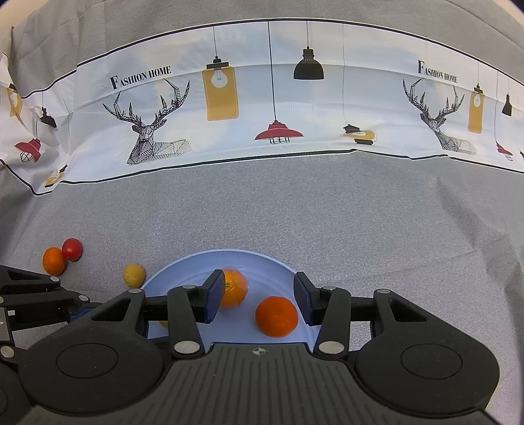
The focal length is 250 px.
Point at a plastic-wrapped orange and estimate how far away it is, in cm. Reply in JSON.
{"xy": [237, 286], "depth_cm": 20.7}
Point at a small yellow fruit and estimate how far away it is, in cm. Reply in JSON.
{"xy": [133, 275], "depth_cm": 23.9}
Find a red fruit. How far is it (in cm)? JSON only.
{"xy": [71, 248], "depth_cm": 25.4}
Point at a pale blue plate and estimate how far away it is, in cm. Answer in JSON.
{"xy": [268, 276], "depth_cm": 23.5}
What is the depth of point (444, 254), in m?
0.24
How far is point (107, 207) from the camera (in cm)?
31.9
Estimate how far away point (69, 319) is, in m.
0.10
